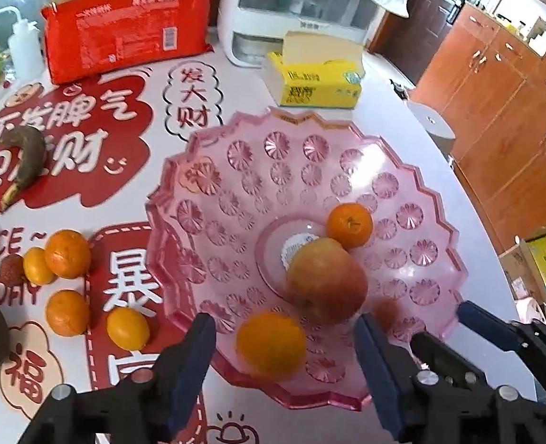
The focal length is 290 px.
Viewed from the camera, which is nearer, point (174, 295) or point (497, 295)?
point (174, 295)

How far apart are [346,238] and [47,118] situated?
0.443m

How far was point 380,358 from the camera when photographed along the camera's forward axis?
80 millimetres

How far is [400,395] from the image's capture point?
63mm

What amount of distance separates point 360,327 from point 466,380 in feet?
0.244

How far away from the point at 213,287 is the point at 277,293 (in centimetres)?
6.6

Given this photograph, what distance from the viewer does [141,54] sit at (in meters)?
0.398

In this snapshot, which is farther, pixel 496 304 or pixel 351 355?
pixel 496 304

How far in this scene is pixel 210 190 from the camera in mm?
253

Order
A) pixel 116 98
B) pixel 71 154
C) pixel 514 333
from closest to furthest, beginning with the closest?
pixel 514 333 < pixel 71 154 < pixel 116 98

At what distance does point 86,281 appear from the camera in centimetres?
22.1

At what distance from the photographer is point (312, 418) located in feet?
0.650

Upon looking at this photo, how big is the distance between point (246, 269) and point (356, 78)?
1.114 feet

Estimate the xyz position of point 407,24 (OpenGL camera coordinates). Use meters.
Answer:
(1.362, 2.105, -2.302)

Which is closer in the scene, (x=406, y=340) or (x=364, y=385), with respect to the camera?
(x=364, y=385)

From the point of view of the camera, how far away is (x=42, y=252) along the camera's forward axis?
7.86 inches

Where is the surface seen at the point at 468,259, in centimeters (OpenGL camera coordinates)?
(26.7, -4.5, -33.2)

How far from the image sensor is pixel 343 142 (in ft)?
0.998

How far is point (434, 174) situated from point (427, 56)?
2627 mm

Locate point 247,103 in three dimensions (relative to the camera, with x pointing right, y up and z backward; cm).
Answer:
(-3.8, 17.2, -39.9)

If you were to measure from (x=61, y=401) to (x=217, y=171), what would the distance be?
22.7 cm

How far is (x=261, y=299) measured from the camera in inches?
9.44

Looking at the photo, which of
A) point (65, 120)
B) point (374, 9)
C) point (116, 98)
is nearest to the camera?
point (65, 120)
